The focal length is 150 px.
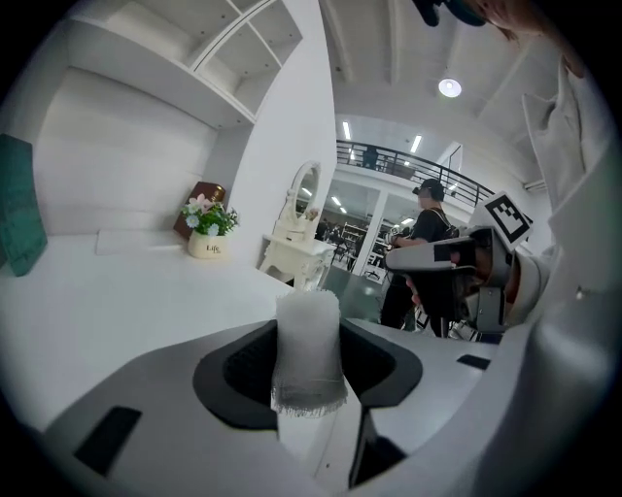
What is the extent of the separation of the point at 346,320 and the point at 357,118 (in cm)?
561.4

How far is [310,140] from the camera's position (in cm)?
120.8

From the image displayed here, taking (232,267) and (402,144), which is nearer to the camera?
(232,267)

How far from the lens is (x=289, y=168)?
1109 millimetres

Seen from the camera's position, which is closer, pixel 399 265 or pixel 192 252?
pixel 399 265

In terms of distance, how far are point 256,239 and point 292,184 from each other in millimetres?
586

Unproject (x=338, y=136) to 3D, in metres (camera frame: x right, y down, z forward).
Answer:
(1.046, -3.804, 4.168)

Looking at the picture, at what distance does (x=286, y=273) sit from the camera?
1115 mm

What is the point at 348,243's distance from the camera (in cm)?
411.1

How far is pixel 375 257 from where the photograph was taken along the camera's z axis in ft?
12.541

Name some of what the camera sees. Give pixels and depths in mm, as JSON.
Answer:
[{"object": "small white roll", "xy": [307, 319], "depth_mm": 91}]

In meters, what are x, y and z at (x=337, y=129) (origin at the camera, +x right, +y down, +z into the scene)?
(0.999, -3.975, 4.021)

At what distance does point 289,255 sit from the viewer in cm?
110.5

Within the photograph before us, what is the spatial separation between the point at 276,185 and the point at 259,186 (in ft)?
0.651

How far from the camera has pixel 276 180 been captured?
102.1 cm

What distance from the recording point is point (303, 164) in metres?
1.277

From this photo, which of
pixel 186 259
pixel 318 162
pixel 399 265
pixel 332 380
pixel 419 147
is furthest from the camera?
pixel 419 147

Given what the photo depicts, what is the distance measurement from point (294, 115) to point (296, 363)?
1335mm
